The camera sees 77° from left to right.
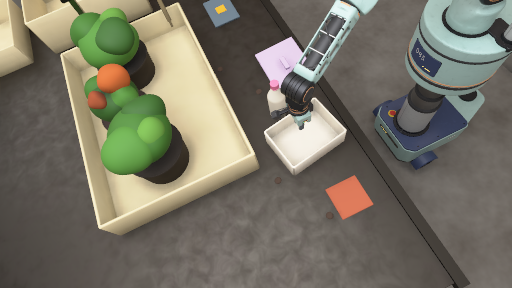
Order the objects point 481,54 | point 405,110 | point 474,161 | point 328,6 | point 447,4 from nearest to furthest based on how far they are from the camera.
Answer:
point 481,54
point 447,4
point 405,110
point 474,161
point 328,6

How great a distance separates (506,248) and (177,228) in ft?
5.70

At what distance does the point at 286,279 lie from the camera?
1.14 metres

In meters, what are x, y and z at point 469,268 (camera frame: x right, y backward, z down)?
(1.138, -1.730, 0.663)

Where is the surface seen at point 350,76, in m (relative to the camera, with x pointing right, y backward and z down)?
(0.679, -2.334, -0.485)

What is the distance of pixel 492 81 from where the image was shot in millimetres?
2165

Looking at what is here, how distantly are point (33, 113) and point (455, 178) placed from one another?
2.35 meters

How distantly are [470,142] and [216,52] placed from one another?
163.9 centimetres

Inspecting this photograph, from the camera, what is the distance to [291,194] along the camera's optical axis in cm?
126.5

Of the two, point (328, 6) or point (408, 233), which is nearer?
point (408, 233)

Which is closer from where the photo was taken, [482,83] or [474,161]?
[482,83]

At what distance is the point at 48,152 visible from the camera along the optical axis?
1.51 meters

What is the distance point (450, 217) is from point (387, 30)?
142.1 cm

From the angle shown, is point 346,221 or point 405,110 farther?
point 405,110

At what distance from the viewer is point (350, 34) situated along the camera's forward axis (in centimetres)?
249.2

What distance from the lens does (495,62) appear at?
1146mm

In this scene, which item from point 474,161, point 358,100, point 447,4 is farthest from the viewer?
point 358,100

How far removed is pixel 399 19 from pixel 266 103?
5.461 ft

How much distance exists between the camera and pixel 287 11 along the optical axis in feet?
8.80

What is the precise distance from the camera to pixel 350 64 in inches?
93.59

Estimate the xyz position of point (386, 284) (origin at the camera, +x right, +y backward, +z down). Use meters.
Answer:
(0.438, -1.091, 0.472)

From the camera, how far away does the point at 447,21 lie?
115.7 cm

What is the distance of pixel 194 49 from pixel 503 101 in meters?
1.97
